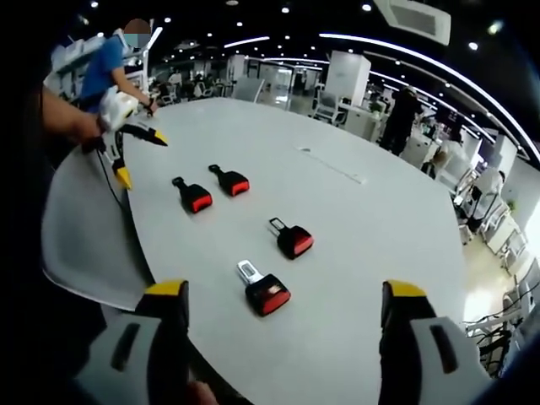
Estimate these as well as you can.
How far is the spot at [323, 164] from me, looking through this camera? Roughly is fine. 59 centimeters.
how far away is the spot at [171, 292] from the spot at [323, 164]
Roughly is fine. 59 centimeters.
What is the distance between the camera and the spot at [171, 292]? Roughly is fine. 8 centimeters.
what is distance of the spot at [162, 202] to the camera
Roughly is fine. 34 centimeters.
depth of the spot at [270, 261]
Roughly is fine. 28 centimeters.
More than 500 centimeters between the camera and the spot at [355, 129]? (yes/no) No.
